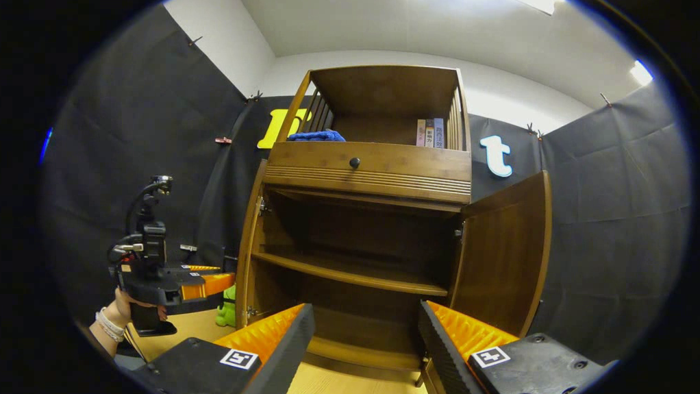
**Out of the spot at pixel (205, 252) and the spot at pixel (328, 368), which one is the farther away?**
spot at pixel (205, 252)

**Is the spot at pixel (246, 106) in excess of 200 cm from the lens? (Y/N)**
N

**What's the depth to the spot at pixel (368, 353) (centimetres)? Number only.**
48.8

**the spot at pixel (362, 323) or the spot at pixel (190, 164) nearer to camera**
spot at pixel (362, 323)

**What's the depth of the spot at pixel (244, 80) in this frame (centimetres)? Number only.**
160.6

